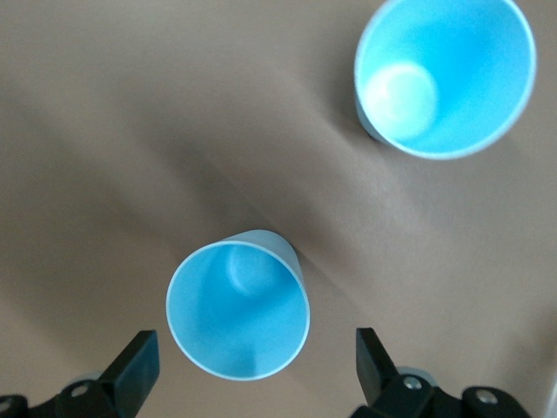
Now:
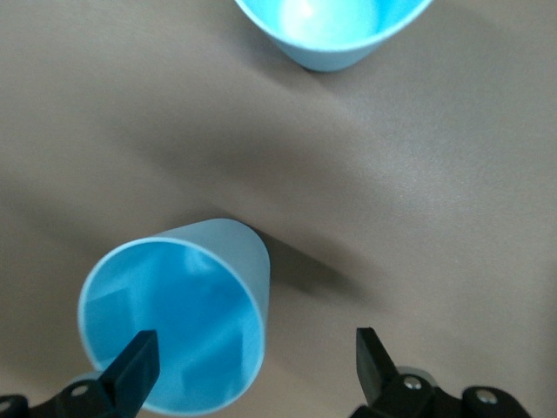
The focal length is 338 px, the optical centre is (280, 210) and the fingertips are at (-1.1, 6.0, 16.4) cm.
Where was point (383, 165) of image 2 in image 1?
[407, 225]
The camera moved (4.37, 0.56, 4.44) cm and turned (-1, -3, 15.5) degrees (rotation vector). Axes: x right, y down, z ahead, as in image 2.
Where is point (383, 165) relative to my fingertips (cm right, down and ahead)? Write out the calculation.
Match in image 1: (407, 225)
Lens distortion: small
Corrected for the turn = (407, 225) rotated by (1, 3, -15.5) degrees = (426, 182)
Disparity in x = 426 - 383 = 43 px
Pixels from centre = 426 - 280 = 146 px
Depth = (focal length * move right - pixels from centre * move ahead) / disparity = (338 * 4.37 - 146 * 4.44) / 43 = (1477.06 - 648.24) / 43 = 828.82 / 43 = 19.3 cm
Right of the camera = (x - centre x) * depth / focal length = (383 - 280) * 19.3 / 338 = 5.9 cm
Down from the camera = (y - centre y) * depth / focal length = (165 - 210) * 19.3 / 338 = -2.6 cm
Offset = (right, down, depth) - fingertips = (5.9, -2.6, 19.3) - (-1.1, 6.0, 16.4) = (7.0, -8.6, 2.9) cm
Between the fingers? no
